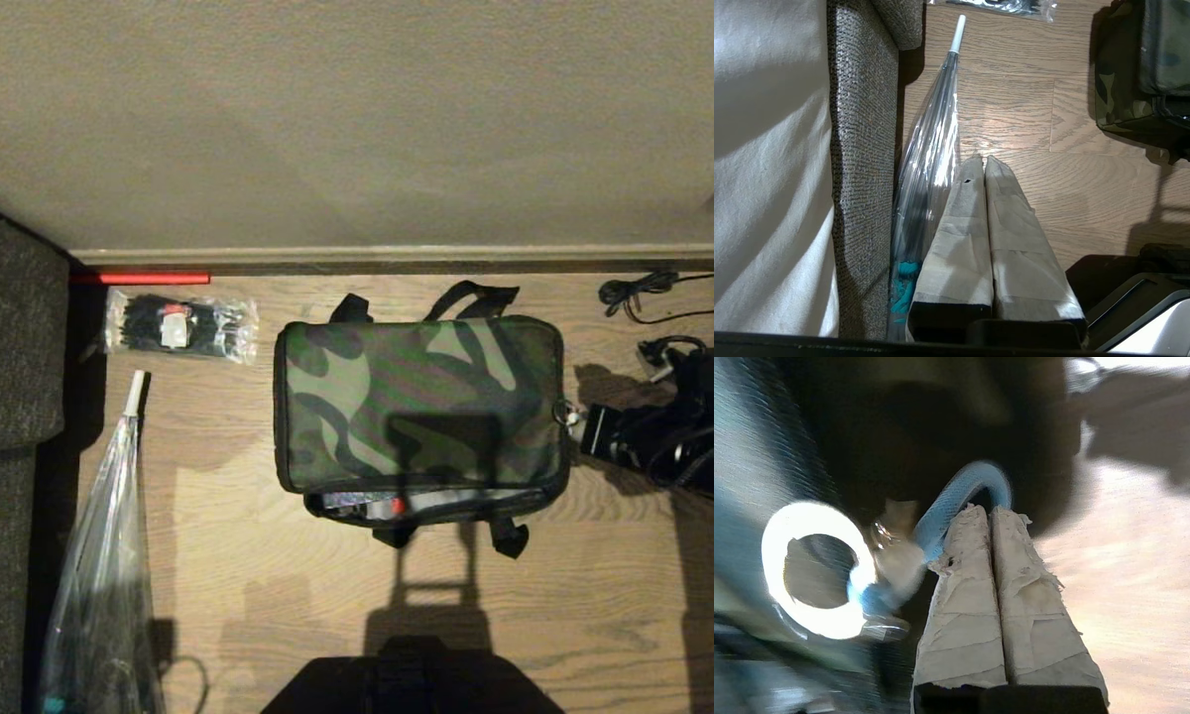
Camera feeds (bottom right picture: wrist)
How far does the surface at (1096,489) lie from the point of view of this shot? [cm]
23.7 centimeters
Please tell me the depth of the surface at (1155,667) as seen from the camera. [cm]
30.6 centimeters
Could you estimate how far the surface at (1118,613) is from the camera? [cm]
29.0 centimeters
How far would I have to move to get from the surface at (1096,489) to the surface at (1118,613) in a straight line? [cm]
11.7 centimeters
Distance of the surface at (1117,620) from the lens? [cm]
29.4 centimeters
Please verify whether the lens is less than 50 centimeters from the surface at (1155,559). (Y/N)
Y
